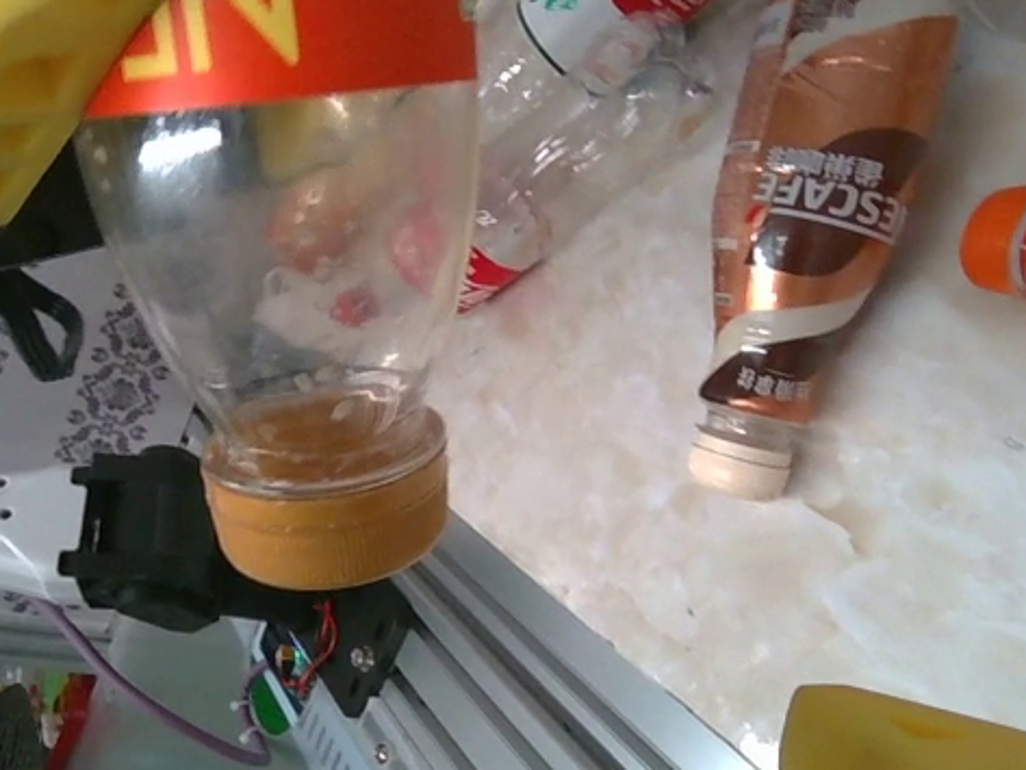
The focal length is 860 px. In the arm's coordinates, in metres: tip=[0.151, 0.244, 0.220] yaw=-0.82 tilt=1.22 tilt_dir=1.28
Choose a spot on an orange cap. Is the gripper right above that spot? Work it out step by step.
Orange cap: pixel (990, 239)
Going straight down, the gripper lands: right of the image
Offset right in the image ≈ 0.027 m (as if seen from straight overhead; perspective puts the point's pixel left of the landing spot)
Offset up in the image ≈ 0.135 m
Image right, in the arm's axes = (cos(yaw), sin(yaw)) = (cos(-0.82), sin(-0.82)) = (0.682, -0.731)
Image up, in the arm's axes = (-sin(yaw), cos(yaw)) = (0.731, 0.682)
Move = offset right × image right + offset up × image up = 0.027 × (0.682, -0.731) + 0.135 × (0.731, 0.682) = (0.117, 0.072) m
Goal = tip + move = (0.151, 0.244) + (0.117, 0.072) = (0.268, 0.316) m
Length of the move = √(0.117² + 0.072²) = 0.137 m
Lined up (within 0.02 m)? 0.137 ≥ 0.02, so no
